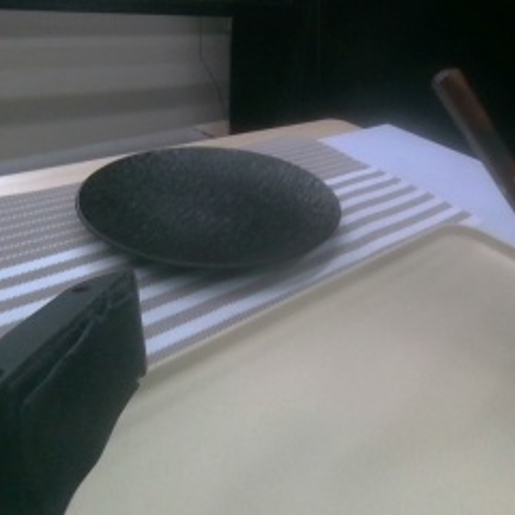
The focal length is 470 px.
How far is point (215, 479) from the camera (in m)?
0.20
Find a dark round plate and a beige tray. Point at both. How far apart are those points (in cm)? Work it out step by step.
Dark round plate: at (215, 209), depth ≈ 39.7 cm
Beige tray: at (395, 398), depth ≈ 25.8 cm
Difference across the image ≈ 17.6 cm
Depth difference = 39.7 − 25.8 = 13.9 cm
Straight-line distance = √(difference across the image² + depth difference²) = √(17.6² + 13.9²) = 22.4 cm
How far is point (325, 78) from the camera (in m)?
1.51
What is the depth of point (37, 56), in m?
1.30
